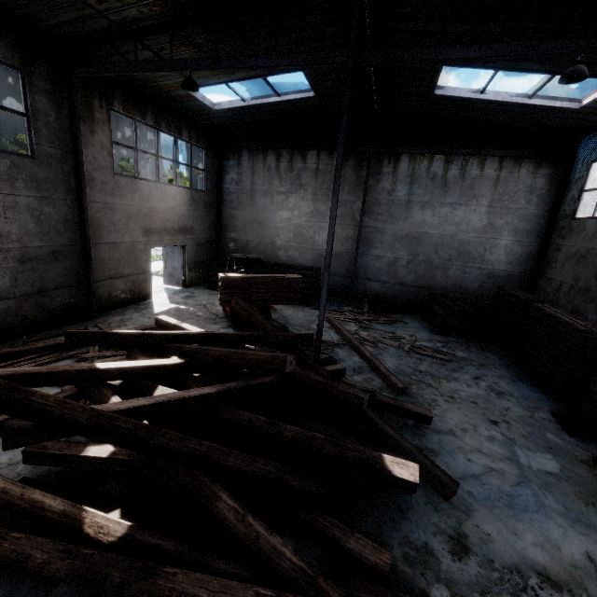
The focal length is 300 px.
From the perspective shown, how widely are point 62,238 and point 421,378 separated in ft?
36.9

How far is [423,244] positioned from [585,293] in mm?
6104

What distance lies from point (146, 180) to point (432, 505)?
1332 centimetres

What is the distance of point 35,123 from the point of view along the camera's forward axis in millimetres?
7895

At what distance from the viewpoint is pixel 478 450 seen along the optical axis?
5.64m

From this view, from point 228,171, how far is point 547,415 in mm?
16433

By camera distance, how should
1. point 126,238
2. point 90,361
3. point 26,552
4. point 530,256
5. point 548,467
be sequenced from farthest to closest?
point 530,256, point 126,238, point 90,361, point 548,467, point 26,552

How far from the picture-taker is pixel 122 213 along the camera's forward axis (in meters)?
10.9

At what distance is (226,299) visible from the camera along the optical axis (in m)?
9.12

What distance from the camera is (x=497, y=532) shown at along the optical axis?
13.5ft

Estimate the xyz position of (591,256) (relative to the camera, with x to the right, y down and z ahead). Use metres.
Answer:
(9.86, -1.43, 10.03)

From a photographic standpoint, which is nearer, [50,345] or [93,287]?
[50,345]

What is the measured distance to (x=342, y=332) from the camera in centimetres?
1048

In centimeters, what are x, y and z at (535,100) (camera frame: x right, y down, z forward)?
(762, -637, 959)

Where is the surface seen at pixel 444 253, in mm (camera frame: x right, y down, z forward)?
(6893, -2136, 14094)

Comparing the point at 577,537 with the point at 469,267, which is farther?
the point at 469,267

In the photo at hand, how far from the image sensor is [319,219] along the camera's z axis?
1538cm

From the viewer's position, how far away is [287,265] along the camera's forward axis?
14.9m

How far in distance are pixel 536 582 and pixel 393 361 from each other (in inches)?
225

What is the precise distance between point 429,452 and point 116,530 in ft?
16.1

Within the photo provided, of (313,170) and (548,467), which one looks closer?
(548,467)

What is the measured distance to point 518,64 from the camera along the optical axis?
25.8 feet

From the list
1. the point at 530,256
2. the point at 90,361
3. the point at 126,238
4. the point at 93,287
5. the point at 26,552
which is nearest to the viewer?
the point at 26,552
